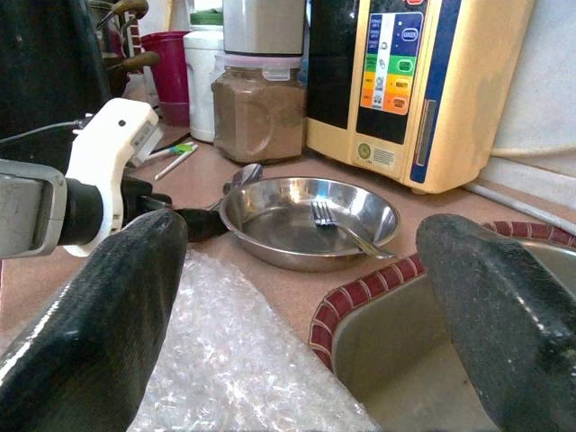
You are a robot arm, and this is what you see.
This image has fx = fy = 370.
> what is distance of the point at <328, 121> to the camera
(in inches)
Maybe 18.7 inches.
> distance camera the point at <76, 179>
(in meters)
The depth is 0.241 meters.
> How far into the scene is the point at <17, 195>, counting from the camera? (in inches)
Depth: 7.7 inches.
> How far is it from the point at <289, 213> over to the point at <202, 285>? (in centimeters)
Looks like 17.4 centimeters.
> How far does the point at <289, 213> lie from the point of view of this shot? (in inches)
About 14.4 inches from the camera.
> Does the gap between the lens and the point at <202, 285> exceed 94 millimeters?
yes
